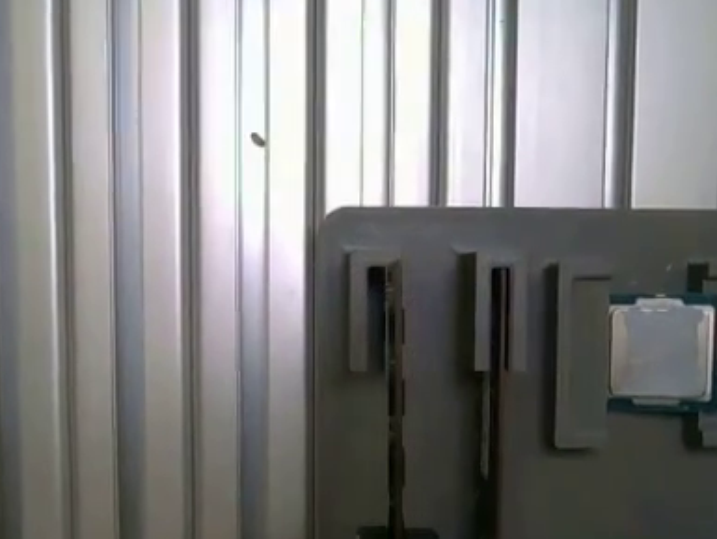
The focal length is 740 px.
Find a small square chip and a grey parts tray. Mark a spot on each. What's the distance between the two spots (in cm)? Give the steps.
Small square chip: at (665, 336), depth ≈ 22.7 cm
Grey parts tray: at (669, 519), depth ≈ 24.1 cm
Gap in the image plane ≈ 6.0 cm
Depth gap = 24.1 − 22.7 = 1.4 cm
Straight-line distance = √(gap in the image plane² + depth gap²) = √(6.0² + 1.4²) = 6.2 cm
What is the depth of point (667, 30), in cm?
23.7
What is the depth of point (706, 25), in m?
0.237
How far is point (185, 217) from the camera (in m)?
0.235
